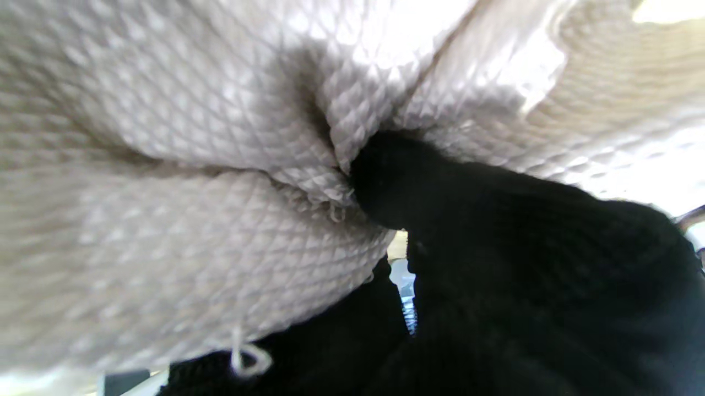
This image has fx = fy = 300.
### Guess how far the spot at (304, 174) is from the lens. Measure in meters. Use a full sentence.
The spot at (304, 174) is at a depth of 0.077 meters.

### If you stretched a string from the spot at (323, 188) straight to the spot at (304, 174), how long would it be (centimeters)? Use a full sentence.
As the crow flies, the spot at (323, 188) to the spot at (304, 174) is 0.6 centimeters.

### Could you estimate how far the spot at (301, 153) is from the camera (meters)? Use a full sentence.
Along the camera's viewing axis, the spot at (301, 153) is 0.075 meters out.

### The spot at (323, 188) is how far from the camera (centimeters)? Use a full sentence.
The estimated depth of the spot at (323, 188) from the camera is 7.9 centimeters.

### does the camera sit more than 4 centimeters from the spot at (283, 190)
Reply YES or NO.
YES

